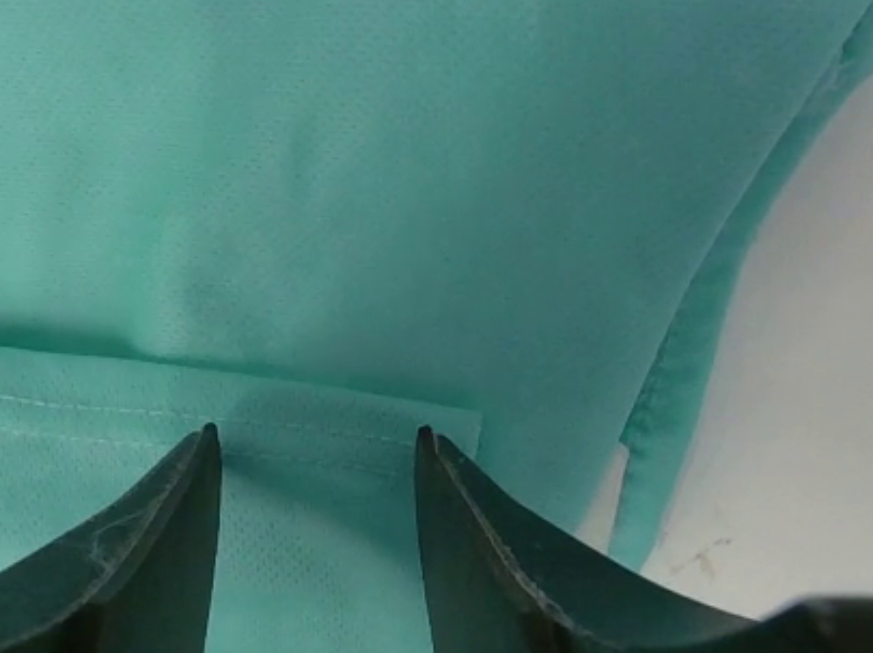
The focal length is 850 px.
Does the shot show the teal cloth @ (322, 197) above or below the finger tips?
Above.

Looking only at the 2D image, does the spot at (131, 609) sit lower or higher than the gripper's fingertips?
Lower.

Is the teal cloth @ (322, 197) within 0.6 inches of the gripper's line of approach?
No.

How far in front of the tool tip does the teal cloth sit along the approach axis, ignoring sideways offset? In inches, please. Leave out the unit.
1.6

